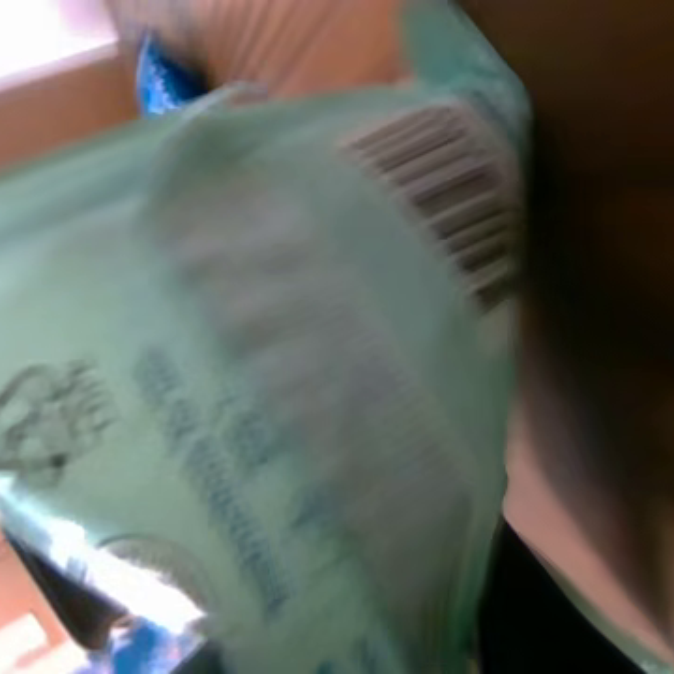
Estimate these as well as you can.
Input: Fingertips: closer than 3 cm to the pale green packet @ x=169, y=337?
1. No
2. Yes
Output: 1.
